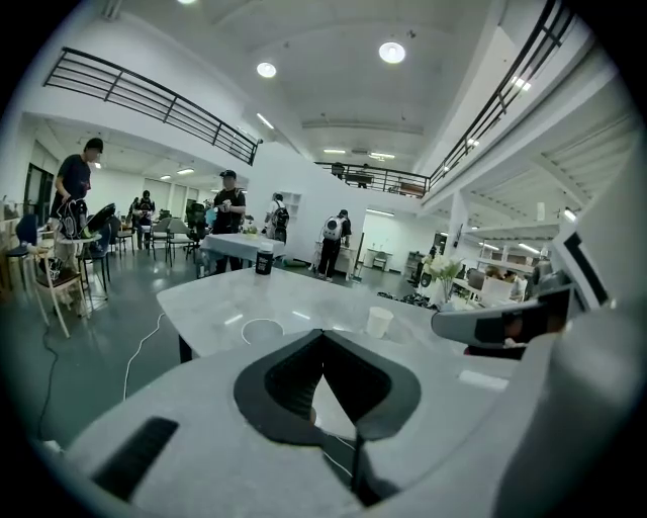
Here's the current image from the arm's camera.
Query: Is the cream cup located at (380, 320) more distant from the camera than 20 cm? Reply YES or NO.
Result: YES.
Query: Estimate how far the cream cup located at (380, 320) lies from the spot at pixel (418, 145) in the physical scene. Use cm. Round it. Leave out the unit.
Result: 864
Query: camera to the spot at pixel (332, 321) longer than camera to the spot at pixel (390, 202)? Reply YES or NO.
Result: NO.
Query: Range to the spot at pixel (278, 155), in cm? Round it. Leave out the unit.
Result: 420
